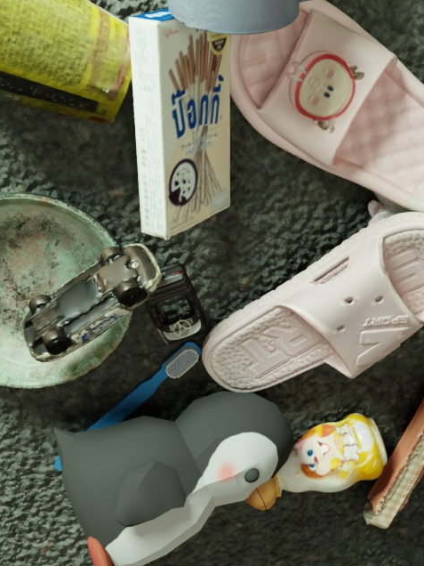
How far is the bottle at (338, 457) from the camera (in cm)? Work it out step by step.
Edge pixels: (276, 476), (383, 441)
True size parallel to the image plane ≈ 10.3 cm
Size in pixels = √((383 - 276)² + (476 - 441)²) = 113 px
Focal length ≈ 820 px
Distance = focal length × true size / size in pixels = 820 × 10.3 / 113 = 74.7 cm
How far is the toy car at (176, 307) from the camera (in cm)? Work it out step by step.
Edge pixels: (162, 269), (192, 336)
True size parallel to the image plane ≈ 5.8 cm
Size in pixels = √((192 - 162)² + (336 - 269)²) = 73 px
Distance = focal length × true size / size in pixels = 820 × 5.8 / 73 = 65.2 cm
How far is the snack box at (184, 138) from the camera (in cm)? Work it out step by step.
Edge pixels: (164, 8), (179, 233)
True size parallel to the image plane ≈ 15.9 cm
Size in pixels = √((179 - 164)² + (233 - 8)²) = 225 px
Distance = focal length × true size / size in pixels = 820 × 15.9 / 225 = 57.9 cm
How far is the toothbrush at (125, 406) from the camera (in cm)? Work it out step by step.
Edge pixels: (57, 470), (198, 346)
True size parallel to the image plane ≈ 16.1 cm
Size in pixels = √((198 - 57)² + (470 - 346)²) = 188 px
Distance = focal length × true size / size in pixels = 820 × 16.1 / 188 = 70.2 cm
